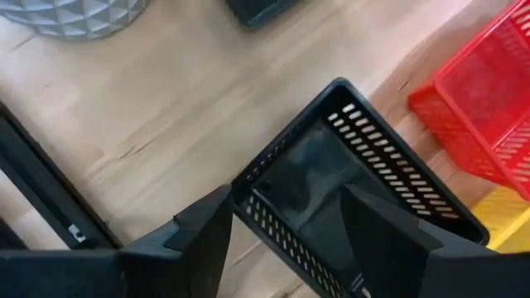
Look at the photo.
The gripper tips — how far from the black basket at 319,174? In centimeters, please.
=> Something like 13.7 centimeters.
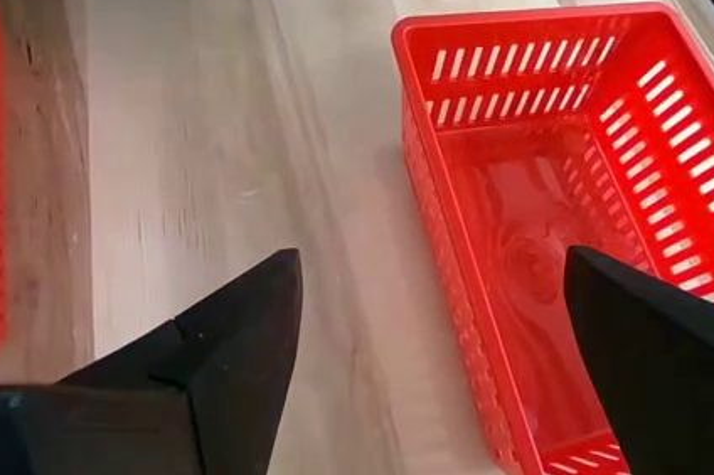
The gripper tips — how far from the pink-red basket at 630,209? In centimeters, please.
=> Something like 14.8 centimeters.
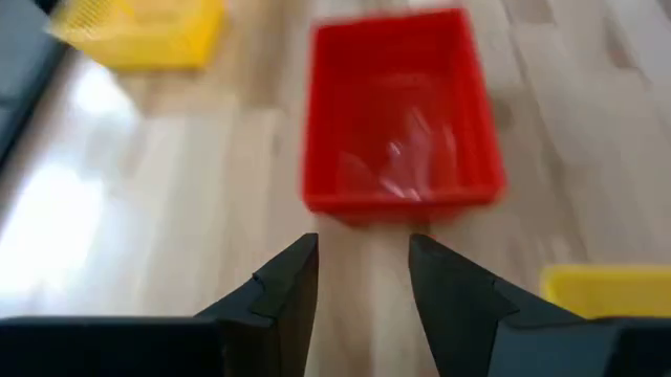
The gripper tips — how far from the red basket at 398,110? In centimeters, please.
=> Something like 22.5 centimeters.
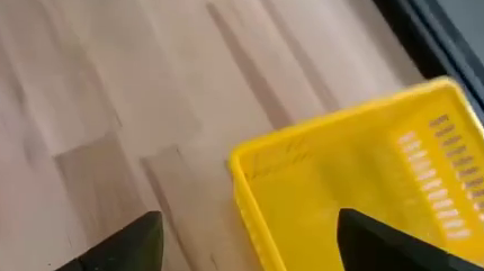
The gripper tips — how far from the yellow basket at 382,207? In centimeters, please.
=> Something like 17.2 centimeters.
